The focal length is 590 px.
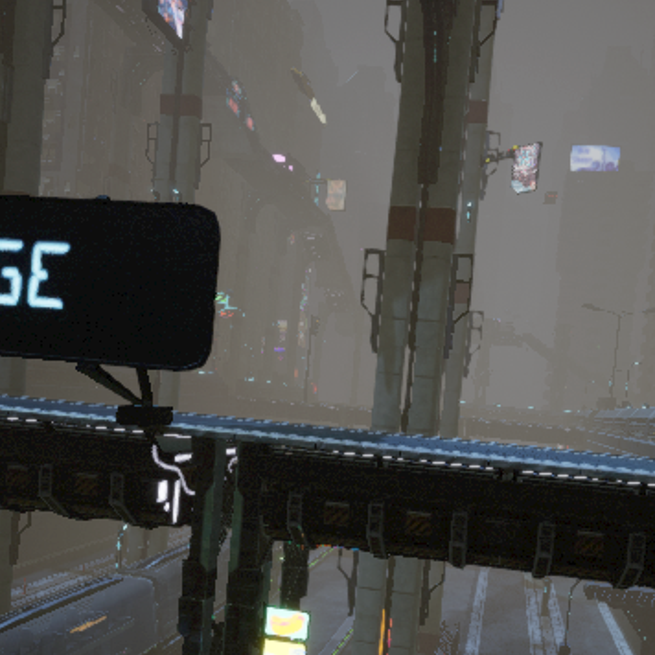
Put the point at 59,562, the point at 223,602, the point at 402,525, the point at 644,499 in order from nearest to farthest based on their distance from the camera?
the point at 644,499 < the point at 402,525 < the point at 223,602 < the point at 59,562

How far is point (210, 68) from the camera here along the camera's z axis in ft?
200

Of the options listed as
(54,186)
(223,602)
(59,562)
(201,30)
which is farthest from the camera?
(54,186)

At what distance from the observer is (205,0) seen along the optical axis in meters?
36.5

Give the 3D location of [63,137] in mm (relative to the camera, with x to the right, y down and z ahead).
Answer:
(-23056, -16267, 62424)

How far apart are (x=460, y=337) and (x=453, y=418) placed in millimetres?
4110

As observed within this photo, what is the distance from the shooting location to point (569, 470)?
7.38 m

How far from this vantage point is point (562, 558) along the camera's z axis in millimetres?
8295

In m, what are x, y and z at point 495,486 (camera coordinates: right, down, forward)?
(2.55, 2.42, 8.32)

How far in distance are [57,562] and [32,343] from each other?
39632 millimetres

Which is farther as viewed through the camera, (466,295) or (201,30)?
(201,30)

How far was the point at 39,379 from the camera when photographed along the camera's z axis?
43.7 m

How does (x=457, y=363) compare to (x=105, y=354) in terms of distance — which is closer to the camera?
(x=105, y=354)

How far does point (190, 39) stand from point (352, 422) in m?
40.4

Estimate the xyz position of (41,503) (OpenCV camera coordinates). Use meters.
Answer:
(-5.02, 3.27, 11.17)

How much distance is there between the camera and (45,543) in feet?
142

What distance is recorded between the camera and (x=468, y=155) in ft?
101

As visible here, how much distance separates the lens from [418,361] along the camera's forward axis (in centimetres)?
1916

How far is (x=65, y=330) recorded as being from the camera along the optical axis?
8.27 metres

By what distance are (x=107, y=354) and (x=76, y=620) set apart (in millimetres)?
18854

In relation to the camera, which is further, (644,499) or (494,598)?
(494,598)

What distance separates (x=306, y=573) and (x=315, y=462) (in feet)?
14.8

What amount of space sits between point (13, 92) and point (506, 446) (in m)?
22.7
